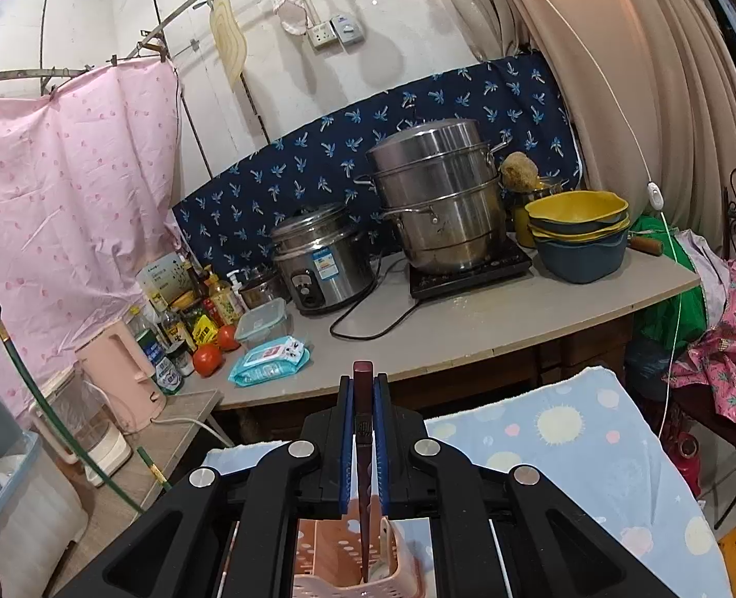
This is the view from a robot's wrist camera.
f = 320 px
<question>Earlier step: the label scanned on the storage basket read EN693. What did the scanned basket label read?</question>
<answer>It read EN693</answer>
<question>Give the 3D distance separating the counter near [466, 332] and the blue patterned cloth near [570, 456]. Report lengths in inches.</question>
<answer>12.0 inches</answer>
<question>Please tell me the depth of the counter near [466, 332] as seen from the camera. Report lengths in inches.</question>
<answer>22.0 inches</answer>
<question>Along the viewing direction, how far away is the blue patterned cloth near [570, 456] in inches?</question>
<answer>11.2 inches</answer>
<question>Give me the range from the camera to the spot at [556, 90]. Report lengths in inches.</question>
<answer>27.5 inches</answer>
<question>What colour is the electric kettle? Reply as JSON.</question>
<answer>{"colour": "pink"}</answer>
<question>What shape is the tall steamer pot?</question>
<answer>The steamer pot is cylindrical.</answer>
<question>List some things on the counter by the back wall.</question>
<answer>Rice cooker, steamer pot, basins, wipes, tomatoes, bottles</answer>
